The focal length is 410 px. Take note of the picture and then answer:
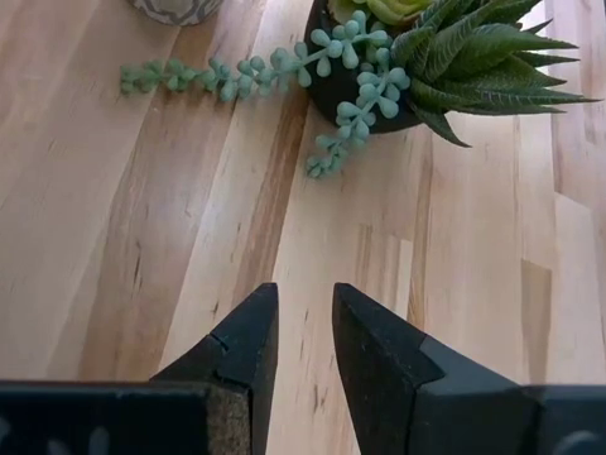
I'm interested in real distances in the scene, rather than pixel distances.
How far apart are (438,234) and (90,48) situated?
23.4 cm

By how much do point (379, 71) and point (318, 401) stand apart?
0.550 feet

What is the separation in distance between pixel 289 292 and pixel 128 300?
0.08m

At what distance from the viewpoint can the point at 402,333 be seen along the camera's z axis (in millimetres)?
77

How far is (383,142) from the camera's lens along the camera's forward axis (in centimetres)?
27.9

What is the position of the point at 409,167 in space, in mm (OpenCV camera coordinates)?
(71, -40, 283)

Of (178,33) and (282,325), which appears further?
(178,33)

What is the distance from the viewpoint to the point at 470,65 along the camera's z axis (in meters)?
0.19

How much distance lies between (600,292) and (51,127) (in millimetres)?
393

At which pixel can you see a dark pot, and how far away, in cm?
(336,91), 22.1 cm

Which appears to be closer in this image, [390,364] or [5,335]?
[390,364]

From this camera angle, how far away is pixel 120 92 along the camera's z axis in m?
0.21

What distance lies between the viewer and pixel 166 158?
0.684 feet

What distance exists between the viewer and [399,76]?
197 millimetres

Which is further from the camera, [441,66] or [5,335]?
[441,66]

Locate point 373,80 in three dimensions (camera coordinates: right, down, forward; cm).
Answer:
(3.3, -7.1, 20.0)

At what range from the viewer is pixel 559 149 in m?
0.37

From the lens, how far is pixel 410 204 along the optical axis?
10.78 inches
